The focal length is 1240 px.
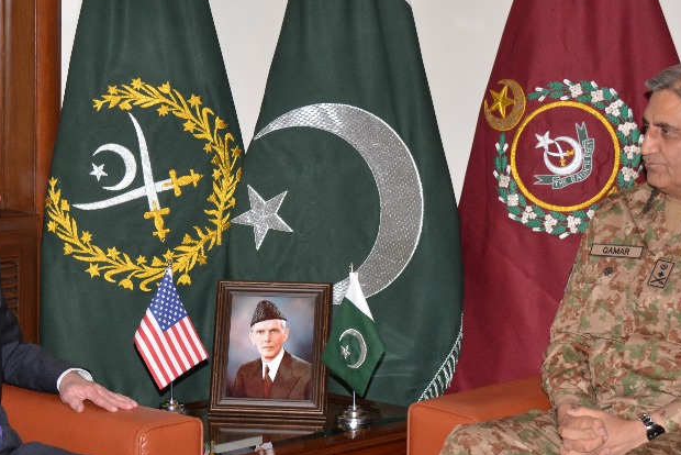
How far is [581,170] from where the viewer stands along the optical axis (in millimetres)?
3436

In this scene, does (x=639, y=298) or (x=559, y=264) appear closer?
(x=639, y=298)

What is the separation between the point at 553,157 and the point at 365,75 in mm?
570

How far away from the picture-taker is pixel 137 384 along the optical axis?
330 cm

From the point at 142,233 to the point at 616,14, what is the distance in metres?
1.41

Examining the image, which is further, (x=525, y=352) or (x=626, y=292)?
(x=525, y=352)

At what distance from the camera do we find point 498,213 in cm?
357

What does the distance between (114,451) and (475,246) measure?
1474mm

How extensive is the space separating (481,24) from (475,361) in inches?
43.1

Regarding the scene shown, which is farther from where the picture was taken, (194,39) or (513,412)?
(194,39)

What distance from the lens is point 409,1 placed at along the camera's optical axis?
11.7 feet

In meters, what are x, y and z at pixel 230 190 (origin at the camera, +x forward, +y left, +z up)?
(3.43, 0.31, 0.10)

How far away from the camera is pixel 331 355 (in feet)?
9.79

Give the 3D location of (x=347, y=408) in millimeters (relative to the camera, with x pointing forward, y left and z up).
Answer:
(3090, -18, -451)

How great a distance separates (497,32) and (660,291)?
1.42m

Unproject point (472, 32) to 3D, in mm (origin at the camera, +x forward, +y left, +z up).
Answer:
(3998, -423, 623)

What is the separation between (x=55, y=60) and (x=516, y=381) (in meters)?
1.47

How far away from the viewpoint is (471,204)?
11.9ft

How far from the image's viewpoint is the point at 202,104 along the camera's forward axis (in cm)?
335

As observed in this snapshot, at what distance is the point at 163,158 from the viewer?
129 inches

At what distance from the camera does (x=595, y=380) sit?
2.78 metres
